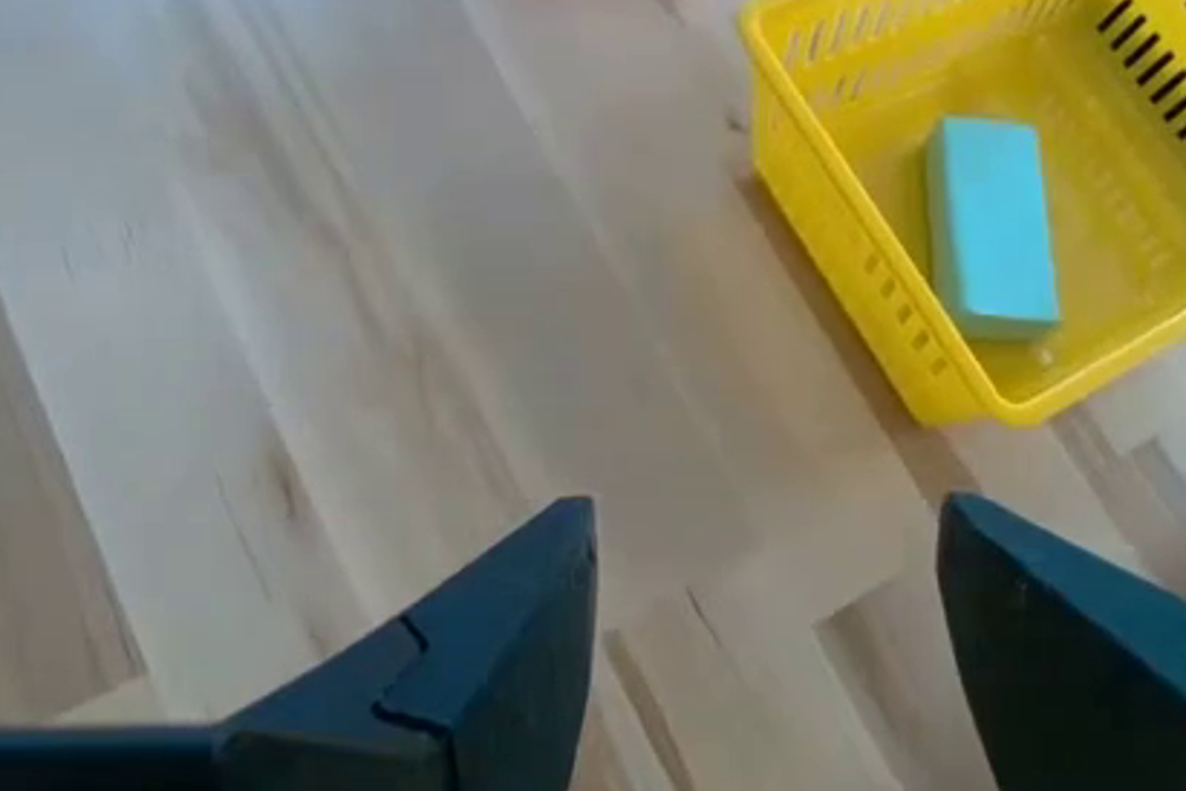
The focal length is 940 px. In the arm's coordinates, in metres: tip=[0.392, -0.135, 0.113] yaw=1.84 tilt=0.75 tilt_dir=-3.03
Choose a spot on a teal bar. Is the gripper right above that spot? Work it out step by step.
Teal bar: at (991, 220)
Spot straight below the gripper: (660, 641)
Error right in the image ~ 0.086 m
Error up in the image ~ 0.109 m
Image right, in the arm's axes = (cos(yaw), sin(yaw)) = (cos(1.84), sin(1.84)) = (-0.266, 0.964)
Image up, in the arm's axes = (-sin(yaw), cos(yaw)) = (-0.964, -0.266)
Move = error right * image right + error up * image up = 0.086 * (-0.266, 0.964) + 0.109 * (-0.964, -0.266) = (-0.128, 0.054) m
Goal = tip + move = (0.392, -0.135) + (-0.128, 0.054) = (0.264, -0.081) m
Distance to move = sqrt((-0.128)**2 + 0.054**2) = 0.139 m
Lined up (within 0.02 m)? 0.139 >= 0.02, so no
